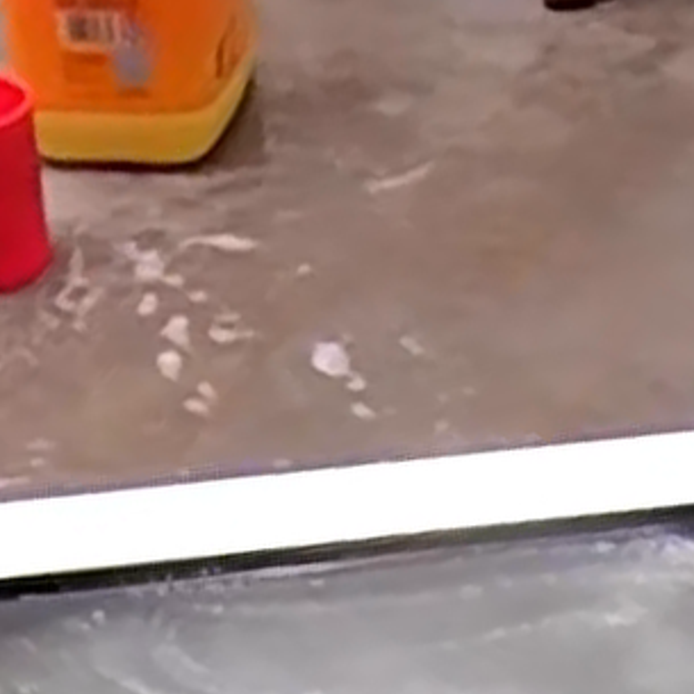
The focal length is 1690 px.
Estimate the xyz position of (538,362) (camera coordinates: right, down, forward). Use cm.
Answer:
(10.5, 0.9, 91.7)

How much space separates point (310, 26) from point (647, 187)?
0.371 meters

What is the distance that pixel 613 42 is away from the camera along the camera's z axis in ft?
4.238

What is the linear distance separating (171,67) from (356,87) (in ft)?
0.577

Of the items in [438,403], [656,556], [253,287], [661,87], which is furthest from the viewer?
[661,87]

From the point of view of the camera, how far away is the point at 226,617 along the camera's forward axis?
2.324 ft

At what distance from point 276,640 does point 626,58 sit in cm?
70.2

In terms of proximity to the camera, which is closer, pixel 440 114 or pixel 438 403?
pixel 438 403

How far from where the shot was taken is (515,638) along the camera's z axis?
69.3 cm

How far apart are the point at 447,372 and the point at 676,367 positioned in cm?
14.4

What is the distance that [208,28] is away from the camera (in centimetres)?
111.1

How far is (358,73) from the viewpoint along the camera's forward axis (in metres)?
1.249

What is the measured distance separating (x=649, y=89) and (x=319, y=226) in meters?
0.308

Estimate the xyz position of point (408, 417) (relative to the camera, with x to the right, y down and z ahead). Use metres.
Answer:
(0.032, 0.036, 0.866)

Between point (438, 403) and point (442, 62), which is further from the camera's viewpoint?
point (442, 62)

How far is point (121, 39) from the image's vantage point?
1059mm

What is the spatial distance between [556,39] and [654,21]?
8.7cm

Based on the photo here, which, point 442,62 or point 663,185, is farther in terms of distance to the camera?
point 442,62

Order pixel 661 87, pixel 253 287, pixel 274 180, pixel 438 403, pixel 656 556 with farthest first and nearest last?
pixel 661 87
pixel 274 180
pixel 253 287
pixel 438 403
pixel 656 556

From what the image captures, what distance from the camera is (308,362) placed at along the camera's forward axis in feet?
2.983

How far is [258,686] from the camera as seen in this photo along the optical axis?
67.1cm

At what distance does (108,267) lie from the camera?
1.008 meters

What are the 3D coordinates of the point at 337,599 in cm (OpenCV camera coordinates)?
(-0.4, 10.7, 71.4)
